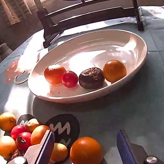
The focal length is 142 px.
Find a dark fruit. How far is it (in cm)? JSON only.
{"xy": [90, 77], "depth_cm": 22.3}
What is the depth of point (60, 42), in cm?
46.0
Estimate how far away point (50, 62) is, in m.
0.354
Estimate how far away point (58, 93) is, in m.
0.264
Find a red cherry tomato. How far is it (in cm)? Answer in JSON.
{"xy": [69, 78], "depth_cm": 24.6}
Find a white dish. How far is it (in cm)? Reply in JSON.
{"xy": [134, 38], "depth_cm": 29.0}
